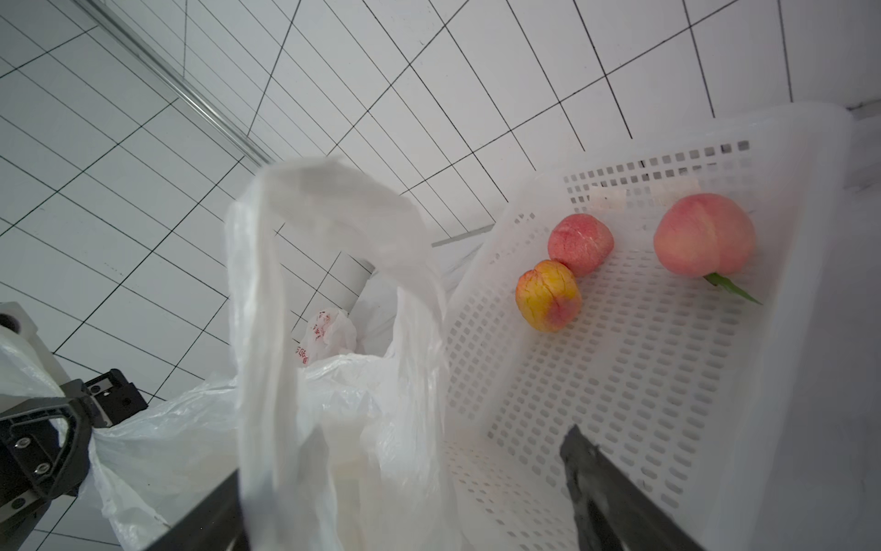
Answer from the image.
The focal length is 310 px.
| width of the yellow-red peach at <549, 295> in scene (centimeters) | 6.6 |
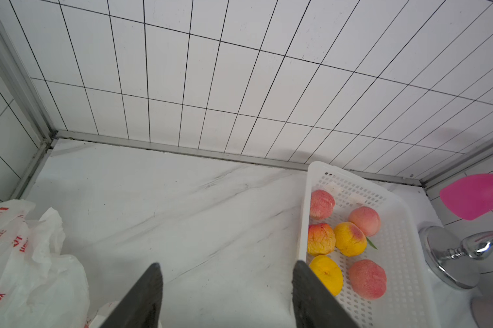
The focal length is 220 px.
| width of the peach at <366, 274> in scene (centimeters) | 7.3 |
